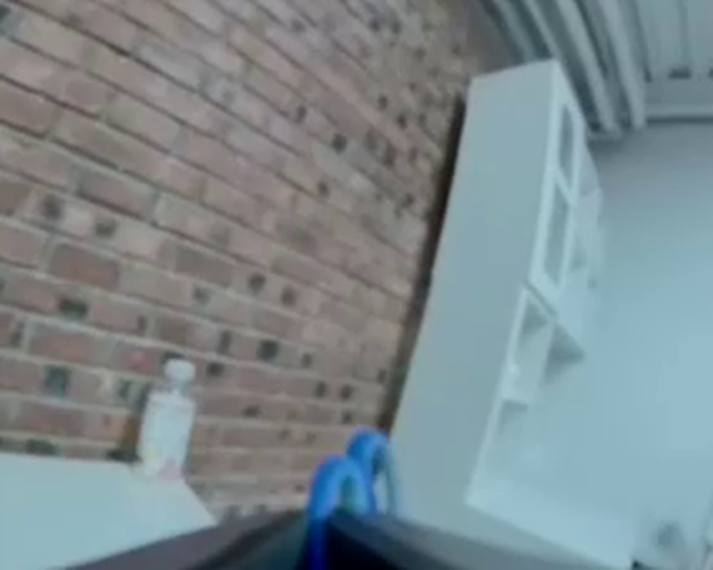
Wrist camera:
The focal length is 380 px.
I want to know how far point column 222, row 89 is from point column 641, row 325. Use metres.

1.923 meters

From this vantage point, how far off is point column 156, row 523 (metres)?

0.356 meters

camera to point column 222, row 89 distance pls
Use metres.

0.590 meters

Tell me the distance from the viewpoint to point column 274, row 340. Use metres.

0.707 meters

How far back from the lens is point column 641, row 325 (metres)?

1.590 meters

